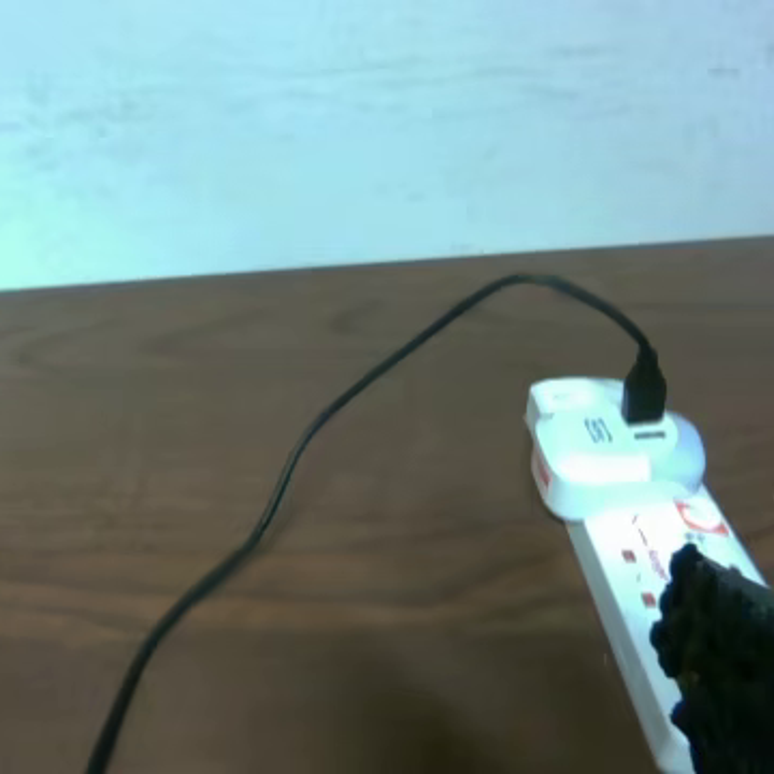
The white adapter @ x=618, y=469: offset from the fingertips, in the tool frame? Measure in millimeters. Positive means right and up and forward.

[140, -86, 185]

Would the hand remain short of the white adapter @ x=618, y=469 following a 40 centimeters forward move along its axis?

No.

